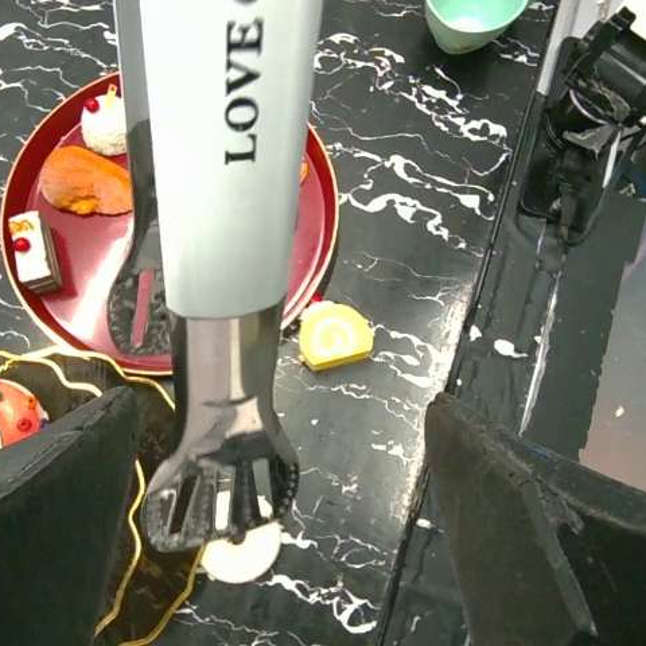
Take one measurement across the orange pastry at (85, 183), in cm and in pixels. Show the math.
Real size: about 6.1 cm
Opposite edges: (85, 150), (85, 214)
Size in pixels = 214 - 150 = 64 px
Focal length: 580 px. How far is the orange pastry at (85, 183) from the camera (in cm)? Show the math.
Depth = focal length * real size / size in pixels = 580 * 6.1 / 64 = 55.3 cm
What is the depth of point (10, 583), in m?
0.079
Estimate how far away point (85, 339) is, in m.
0.511
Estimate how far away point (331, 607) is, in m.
0.464
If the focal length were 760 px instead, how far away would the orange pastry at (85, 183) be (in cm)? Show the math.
Depth = focal length * real size / size in pixels = 760 * 6.1 / 64 = 72.4 cm
